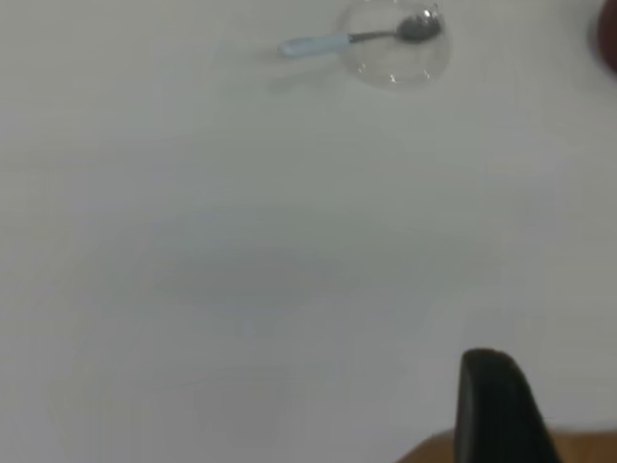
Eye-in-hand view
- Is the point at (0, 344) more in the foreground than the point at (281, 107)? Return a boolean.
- true
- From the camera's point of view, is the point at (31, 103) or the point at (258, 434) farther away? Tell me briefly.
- My answer is the point at (31, 103).
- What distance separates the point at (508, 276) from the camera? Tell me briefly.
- Around 510 mm.
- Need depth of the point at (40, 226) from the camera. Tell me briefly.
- Approximately 501 mm.
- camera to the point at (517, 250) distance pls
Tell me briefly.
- Its depth is about 519 mm.
